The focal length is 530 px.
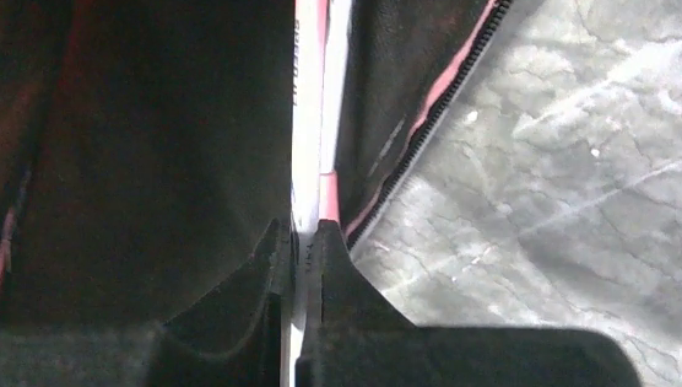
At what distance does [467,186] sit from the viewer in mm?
176

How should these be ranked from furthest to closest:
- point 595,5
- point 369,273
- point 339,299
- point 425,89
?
point 369,273, point 425,89, point 595,5, point 339,299

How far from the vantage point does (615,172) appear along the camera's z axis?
15.4 centimetres

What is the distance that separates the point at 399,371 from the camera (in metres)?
0.032

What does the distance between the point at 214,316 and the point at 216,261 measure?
142 millimetres

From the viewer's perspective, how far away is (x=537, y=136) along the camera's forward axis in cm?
16.0

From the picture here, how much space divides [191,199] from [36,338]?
184 mm

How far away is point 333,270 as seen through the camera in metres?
0.101

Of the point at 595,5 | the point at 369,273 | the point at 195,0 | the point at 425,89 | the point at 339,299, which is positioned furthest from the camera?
the point at 369,273

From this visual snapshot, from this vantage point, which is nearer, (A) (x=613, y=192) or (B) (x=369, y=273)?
(A) (x=613, y=192)

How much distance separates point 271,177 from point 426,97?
6.8 cm

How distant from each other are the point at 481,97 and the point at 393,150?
0.033m

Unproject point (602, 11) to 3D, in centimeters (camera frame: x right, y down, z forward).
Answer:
(7.0, -4.9, 14.1)

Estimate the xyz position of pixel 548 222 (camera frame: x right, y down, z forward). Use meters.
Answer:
(0.064, 0.009, 0.168)

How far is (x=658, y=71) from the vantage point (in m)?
0.140

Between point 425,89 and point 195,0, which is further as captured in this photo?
point 195,0

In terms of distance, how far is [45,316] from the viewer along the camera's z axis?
21.0 cm

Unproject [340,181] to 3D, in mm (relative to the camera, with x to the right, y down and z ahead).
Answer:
(0, -5, 187)

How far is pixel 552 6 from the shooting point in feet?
0.479

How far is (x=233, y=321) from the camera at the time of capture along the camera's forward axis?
3.09 inches

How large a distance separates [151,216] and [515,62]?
0.149 m

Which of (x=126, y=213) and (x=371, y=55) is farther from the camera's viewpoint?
(x=126, y=213)

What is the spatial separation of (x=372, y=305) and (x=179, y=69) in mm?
143
